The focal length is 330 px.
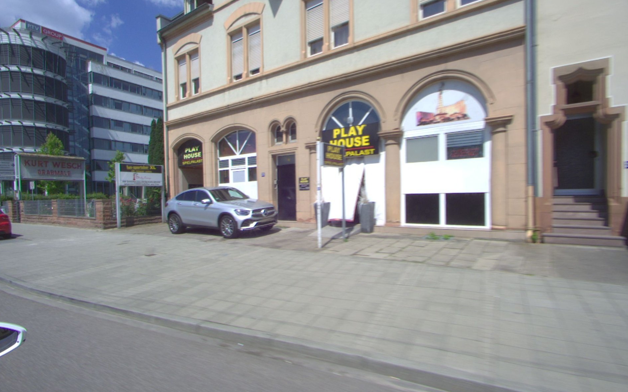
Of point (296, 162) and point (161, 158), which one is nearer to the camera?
point (296, 162)

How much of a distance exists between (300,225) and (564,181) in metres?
7.98

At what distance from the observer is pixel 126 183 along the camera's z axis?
1494 cm

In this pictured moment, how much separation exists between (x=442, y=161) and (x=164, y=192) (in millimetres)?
13374

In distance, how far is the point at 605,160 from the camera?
8292 millimetres

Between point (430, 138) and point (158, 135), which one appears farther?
point (158, 135)

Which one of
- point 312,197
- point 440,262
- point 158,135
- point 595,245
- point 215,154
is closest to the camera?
point 440,262

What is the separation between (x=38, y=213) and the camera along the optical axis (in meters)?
19.6

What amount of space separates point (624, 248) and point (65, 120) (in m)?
54.5

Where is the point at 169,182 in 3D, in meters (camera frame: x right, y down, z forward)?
(-7.48, -0.65, 16.77)

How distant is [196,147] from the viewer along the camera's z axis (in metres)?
16.0

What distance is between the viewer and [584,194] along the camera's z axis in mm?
8546

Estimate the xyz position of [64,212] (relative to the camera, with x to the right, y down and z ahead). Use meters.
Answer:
(-13.52, 0.86, 17.61)

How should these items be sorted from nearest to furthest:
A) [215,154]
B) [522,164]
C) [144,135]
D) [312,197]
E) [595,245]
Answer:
[595,245] → [522,164] → [312,197] → [215,154] → [144,135]

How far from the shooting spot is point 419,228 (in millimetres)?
9312

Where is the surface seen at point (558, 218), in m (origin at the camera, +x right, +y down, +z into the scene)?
(5.85, 0.51, 7.76)

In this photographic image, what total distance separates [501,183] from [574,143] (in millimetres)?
2555

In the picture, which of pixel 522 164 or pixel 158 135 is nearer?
pixel 522 164

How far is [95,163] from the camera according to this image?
48.2m

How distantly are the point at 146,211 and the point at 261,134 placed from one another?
788cm

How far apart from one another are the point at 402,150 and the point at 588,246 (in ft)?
16.1

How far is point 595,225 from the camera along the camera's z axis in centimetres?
729

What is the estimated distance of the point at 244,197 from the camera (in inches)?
469
